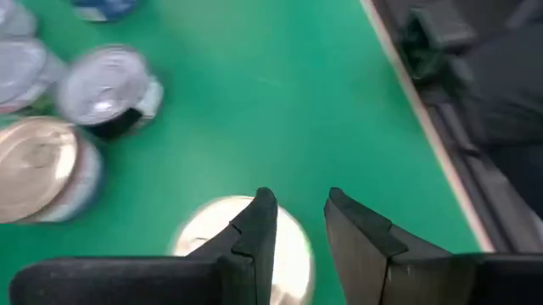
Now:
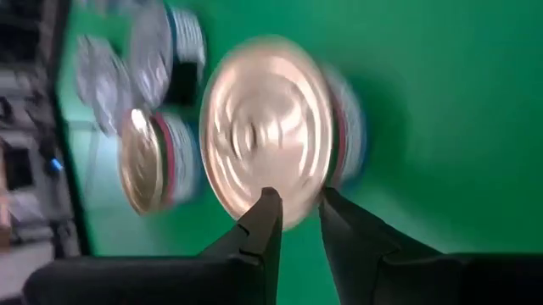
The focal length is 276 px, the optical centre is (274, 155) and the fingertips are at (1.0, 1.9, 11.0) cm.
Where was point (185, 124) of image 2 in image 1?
[99, 156]
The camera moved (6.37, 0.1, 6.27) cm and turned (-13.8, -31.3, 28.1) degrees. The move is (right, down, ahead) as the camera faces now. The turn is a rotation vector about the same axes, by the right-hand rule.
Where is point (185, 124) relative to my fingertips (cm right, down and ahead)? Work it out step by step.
In image 1: (99, 156)
Lens distortion: small
Corrected for the turn = (99, 156) rotated by (13.8, 31.3, -28.1) degrees = (266, 131)
Disparity in x = 266 - 185 = 81 px
Pixels from centre = 266 - 274 = -8 px
Depth = (focal length * move right - pixels from centre * move ahead) / disparity = (276 * 6.37 - (-8) * 6.27) / 81 = (1758.12 - (-50.16)) / 81 = 1808.28 / 81 = 22.3 cm
Right of the camera = (x - centre x) * depth / focal length = (185 - 274) * 22.3 / 276 = -7.2 cm
Down from the camera = (y - centre y) * depth / focal length = (124 - 155) * 22.3 / 276 = -2.5 cm
From the fingertips = (right, down, depth) - fingertips = (-7.2, -2.5, 22.3) - (1.0, 1.9, 11.0) = (-8.2, -4.4, 11.3) cm
Between the fingers? no
